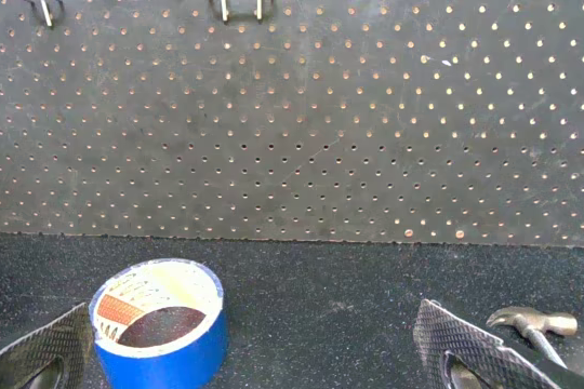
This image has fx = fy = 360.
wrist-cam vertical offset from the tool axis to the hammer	down 13.5 centimeters
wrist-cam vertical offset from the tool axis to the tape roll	down 15.2 centimeters
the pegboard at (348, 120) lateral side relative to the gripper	right
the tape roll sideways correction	left 8.5 centimeters
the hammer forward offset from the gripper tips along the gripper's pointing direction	11.9 centimeters
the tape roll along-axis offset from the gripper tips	14.0 centimeters
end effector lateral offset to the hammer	right 20.8 centimeters
